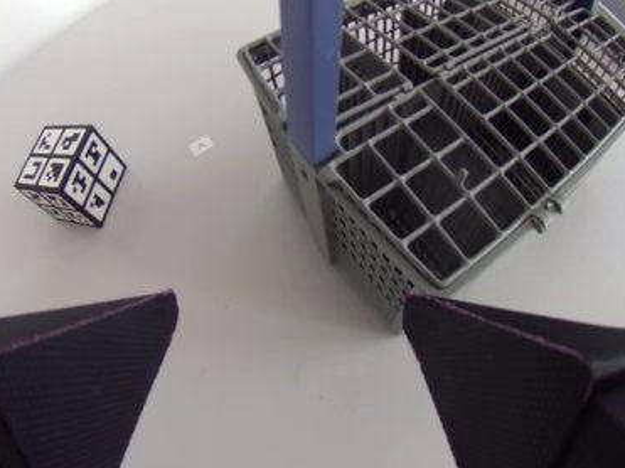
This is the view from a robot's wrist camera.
**If you stretched a string from the surface at (x=357, y=14) straight to the surface at (x=479, y=344), how long would it be? Roughly is fine. Spell it out.**
seventeen centimetres

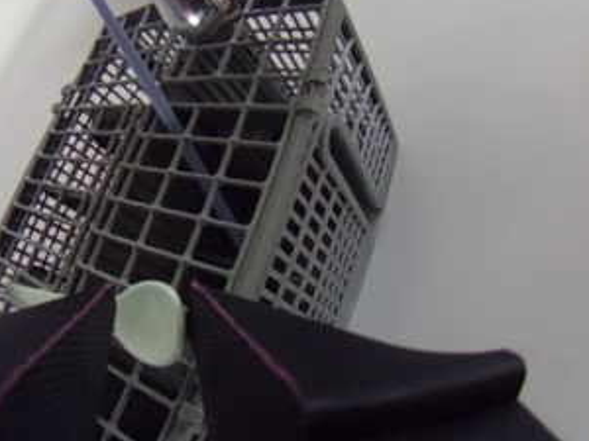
**If you stretched a string from the surface at (x=167, y=208) straight to the surface at (x=211, y=312), how long would it be? Roughly is fine. Spell it out.**
seven centimetres

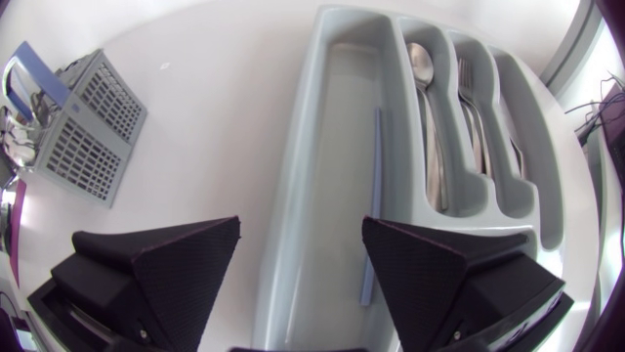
**If you stretched a string from the surface at (x=246, y=59) straight to the tray at (x=332, y=117), how long would it be? Roughly is fine. Spell it out.**
fifteen centimetres

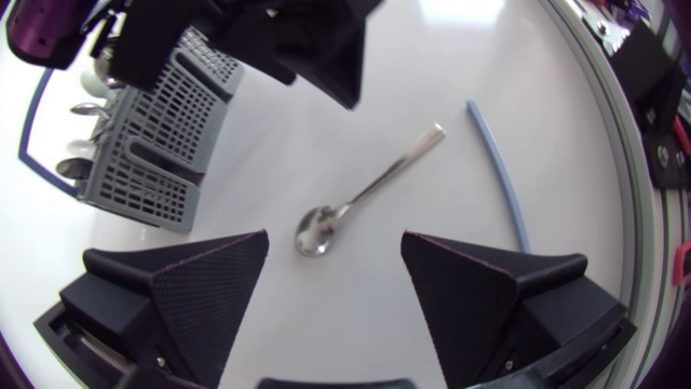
**If you stretched a string from the surface at (x=512, y=173) straight to the spoon at (x=362, y=197), how long would it be? Roughly is fine. Spell it out.**
ten centimetres

